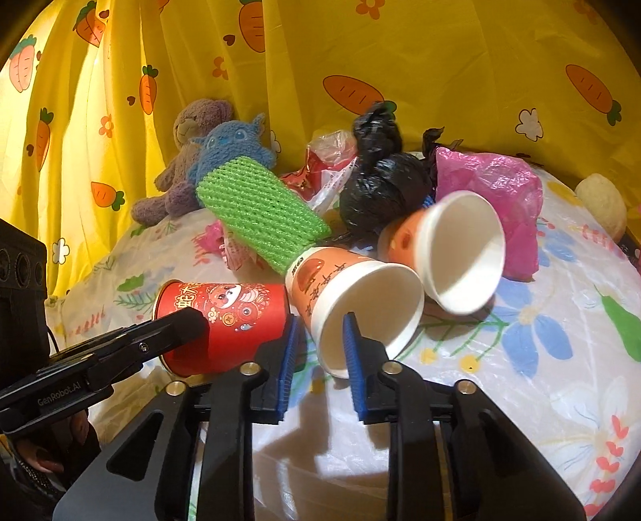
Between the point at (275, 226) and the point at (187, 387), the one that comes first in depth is the point at (187, 387).
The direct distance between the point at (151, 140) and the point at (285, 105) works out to 0.492 m.
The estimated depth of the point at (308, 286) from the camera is 0.140 m.
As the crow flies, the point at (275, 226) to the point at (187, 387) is 0.136 m.
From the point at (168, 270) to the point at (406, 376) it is 0.355 m.
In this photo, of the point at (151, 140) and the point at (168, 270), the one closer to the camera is the point at (168, 270).
